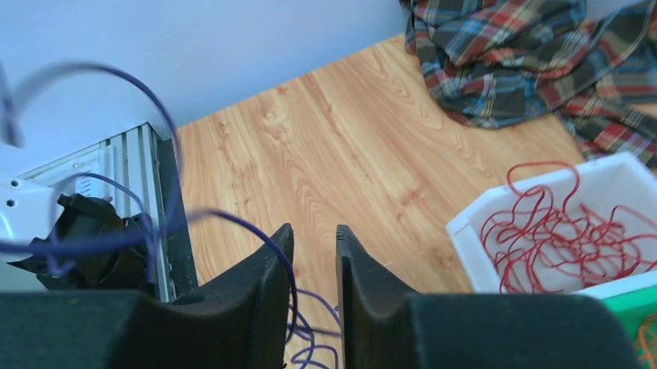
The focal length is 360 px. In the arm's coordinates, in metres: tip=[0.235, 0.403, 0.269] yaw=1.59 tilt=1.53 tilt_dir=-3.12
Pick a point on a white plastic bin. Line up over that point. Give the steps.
White plastic bin: at (619, 182)
Where the gripper would land: (367, 364)
Error right in the picture ≈ 0.256 m
Error up in the picture ≈ 0.135 m
Picture right, in the arm's axes = (cos(yaw), sin(yaw)) = (cos(1.59), sin(1.59)) = (-0.019, 1.000)
Picture up, in the arm's axes = (-sin(yaw), cos(yaw)) = (-1.000, -0.019)
Move = error right · picture right + error up · picture up = 0.256 · (-0.019, 1.000) + 0.135 · (-1.000, -0.019) = (-0.140, 0.253) m
Target = tip + move = (0.235, 0.403) + (-0.140, 0.253) = (0.095, 0.656) m
Length of the move = √((-0.140)² + 0.253²) = 0.289 m
Already lined up (within 0.02 m)? 0.289 ≥ 0.02, so no
